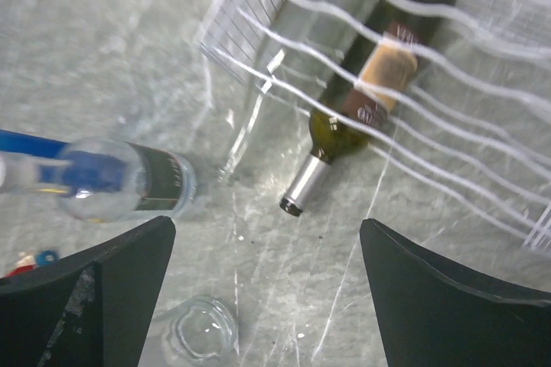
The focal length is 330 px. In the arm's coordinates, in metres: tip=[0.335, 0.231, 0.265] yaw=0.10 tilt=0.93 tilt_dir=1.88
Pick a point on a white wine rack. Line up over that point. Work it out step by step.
White wine rack: at (508, 74)
Spot straight below the gripper: (331, 204)
Error right in the image ≈ 0.197 m
Error up in the image ≈ 0.147 m
Image right, in the arm's axes = (cos(yaw), sin(yaw)) = (cos(0.10), sin(0.10)) = (0.995, 0.100)
Image up, in the arm's axes = (-sin(yaw), cos(yaw)) = (-0.100, 0.995)
Move = error right × image right + error up × image up = 0.197 × (0.995, 0.100) + 0.147 × (-0.100, 0.995) = (0.181, 0.166) m
New position = tip + move = (0.335, 0.231) + (0.181, 0.166) = (0.516, 0.397) m
Length of the move = √(0.181² + 0.166²) = 0.246 m
Already lined up (within 0.02 m)? 0.246 ≥ 0.02, so no
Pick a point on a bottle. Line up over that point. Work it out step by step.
Bottle: at (116, 180)
Spot straight below the gripper: (331, 204)
Error right in the image ≈ -0.200 m
Error up in the image ≈ 0.026 m
Image right, in the arm's axes = (cos(yaw), sin(yaw)) = (cos(0.10), sin(0.10)) = (0.995, 0.100)
Image up, in the arm's axes = (-sin(yaw), cos(yaw)) = (-0.100, 0.995)
Move = error right × image right + error up × image up = -0.200 × (0.995, 0.100) + 0.026 × (-0.100, 0.995) = (-0.202, 0.006) m
New position = tip + move = (0.335, 0.231) + (-0.202, 0.006) = (0.133, 0.237) m
Length of the move = √((-0.202)² + 0.006²) = 0.202 m
Already lined up (within 0.02 m)? 0.202 ≥ 0.02, so no
